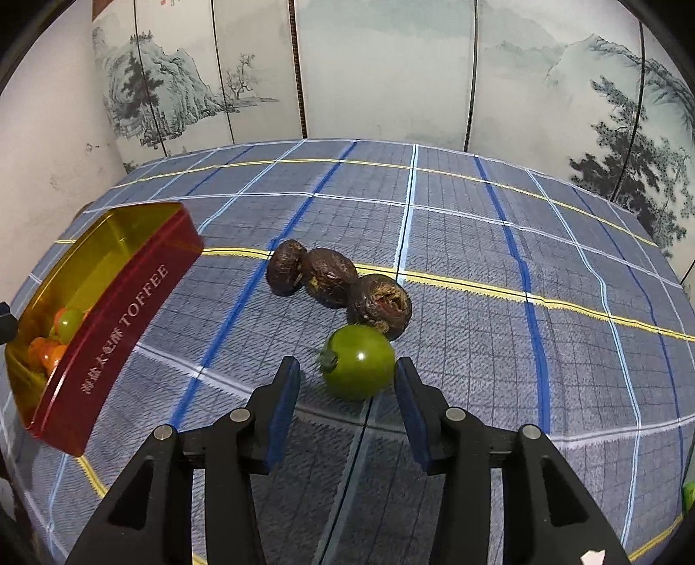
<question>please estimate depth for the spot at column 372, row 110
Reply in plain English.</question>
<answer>63.1 centimetres.</answer>
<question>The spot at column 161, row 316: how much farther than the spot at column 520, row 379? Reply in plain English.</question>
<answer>It's 4.5 centimetres deeper.</answer>
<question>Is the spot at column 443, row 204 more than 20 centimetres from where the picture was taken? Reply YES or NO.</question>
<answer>YES</answer>
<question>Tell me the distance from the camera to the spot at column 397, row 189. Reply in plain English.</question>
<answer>Close to 28.3 centimetres.</answer>
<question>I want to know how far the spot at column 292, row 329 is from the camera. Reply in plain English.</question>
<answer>About 16.5 centimetres.</answer>
